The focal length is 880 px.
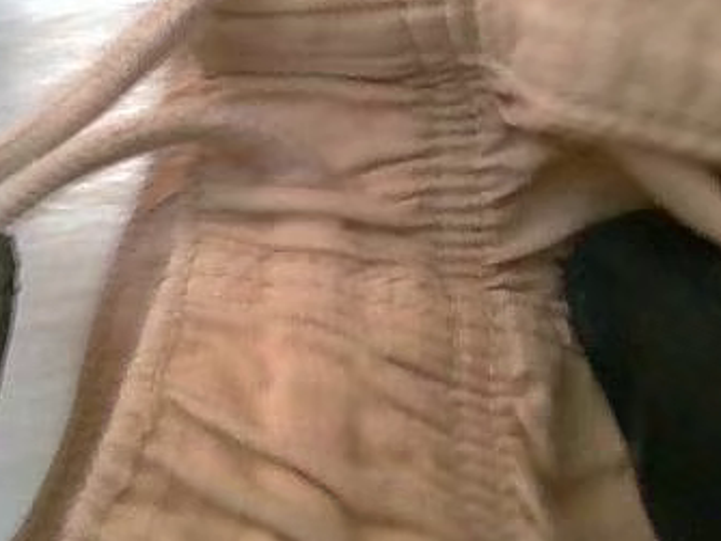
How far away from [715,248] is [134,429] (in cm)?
6.4

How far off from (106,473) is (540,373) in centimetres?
4.9

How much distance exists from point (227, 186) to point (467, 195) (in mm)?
30

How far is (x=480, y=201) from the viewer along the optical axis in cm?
9.8

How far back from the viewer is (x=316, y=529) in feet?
0.288

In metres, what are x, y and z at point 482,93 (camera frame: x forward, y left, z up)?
(0.094, -0.013, 0.019)

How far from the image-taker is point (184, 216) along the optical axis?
0.357 ft

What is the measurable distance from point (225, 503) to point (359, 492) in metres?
0.017

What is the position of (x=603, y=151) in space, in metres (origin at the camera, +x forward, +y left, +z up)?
(0.091, -0.024, 0.012)

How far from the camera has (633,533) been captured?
0.094 meters

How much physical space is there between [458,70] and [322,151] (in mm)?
19

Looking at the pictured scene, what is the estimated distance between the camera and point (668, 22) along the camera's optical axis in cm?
8.2

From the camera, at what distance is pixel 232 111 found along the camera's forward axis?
106 millimetres

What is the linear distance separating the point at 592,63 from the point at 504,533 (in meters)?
0.046

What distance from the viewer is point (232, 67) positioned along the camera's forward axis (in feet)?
0.344

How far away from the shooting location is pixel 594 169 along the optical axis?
0.093 m

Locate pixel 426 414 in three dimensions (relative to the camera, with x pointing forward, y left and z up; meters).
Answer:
(0.096, -0.007, -0.015)

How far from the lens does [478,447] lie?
0.314ft
